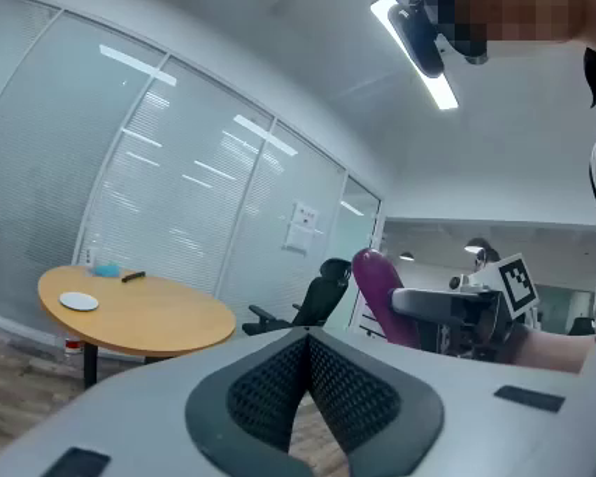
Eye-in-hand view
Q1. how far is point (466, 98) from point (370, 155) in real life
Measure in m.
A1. 1.49 metres

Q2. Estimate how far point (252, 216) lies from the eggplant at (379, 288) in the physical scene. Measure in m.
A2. 1.73 metres

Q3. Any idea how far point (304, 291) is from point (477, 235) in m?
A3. 3.01 metres

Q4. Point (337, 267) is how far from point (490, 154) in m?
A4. 2.63 metres

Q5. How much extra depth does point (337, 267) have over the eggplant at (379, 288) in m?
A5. 1.28 metres

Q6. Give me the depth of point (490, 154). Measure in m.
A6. 2.04 metres

